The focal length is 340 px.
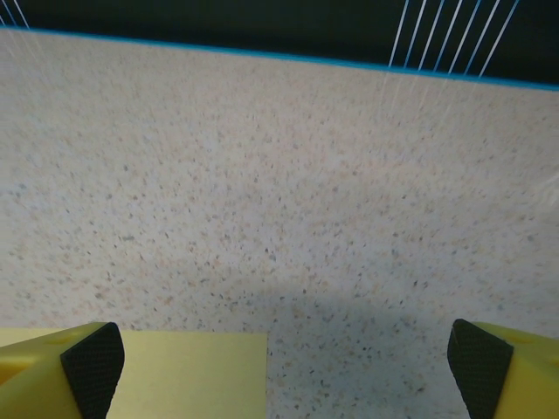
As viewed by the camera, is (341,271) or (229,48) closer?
(341,271)

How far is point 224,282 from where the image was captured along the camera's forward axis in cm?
21.8

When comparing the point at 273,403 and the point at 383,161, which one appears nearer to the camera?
the point at 273,403

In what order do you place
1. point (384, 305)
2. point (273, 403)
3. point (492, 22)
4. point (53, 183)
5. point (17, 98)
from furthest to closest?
point (492, 22)
point (17, 98)
point (53, 183)
point (384, 305)
point (273, 403)

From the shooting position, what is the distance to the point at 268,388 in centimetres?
18.0

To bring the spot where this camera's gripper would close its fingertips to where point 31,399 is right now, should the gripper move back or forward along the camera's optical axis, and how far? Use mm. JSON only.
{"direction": "back", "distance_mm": 31}

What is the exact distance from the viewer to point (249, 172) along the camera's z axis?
28.3cm

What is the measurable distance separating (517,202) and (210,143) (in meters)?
0.258

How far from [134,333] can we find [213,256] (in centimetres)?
6.6

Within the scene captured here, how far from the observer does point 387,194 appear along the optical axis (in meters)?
0.272

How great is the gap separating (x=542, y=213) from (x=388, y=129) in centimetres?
14.3

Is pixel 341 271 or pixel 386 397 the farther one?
pixel 341 271

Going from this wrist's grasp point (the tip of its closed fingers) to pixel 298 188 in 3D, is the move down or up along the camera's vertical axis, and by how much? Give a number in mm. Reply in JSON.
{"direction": "up", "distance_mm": 54}

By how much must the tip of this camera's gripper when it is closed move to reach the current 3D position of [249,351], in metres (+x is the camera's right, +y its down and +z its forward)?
(-0.019, 0.043, 0.098)

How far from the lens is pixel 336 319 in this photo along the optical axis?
0.204 metres

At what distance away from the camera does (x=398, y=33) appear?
1.284 feet

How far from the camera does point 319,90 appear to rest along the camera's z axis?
36.6 centimetres

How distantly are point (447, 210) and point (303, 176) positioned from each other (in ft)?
0.377

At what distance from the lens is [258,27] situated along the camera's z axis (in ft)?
1.359

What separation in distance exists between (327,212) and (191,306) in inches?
4.62

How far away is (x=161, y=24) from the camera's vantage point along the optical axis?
1.424 feet

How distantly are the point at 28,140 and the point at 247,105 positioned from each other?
20.1 centimetres

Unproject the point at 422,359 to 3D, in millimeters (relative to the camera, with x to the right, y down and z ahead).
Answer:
(80, 82, 191)

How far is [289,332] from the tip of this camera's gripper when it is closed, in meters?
0.112

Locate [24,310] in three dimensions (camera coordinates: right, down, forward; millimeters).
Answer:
(-153, 58, 203)

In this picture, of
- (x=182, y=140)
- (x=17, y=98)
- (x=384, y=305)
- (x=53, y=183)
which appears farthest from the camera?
(x=17, y=98)

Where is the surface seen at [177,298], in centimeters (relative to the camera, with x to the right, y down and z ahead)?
(-6.3, 5.3, 21.0)
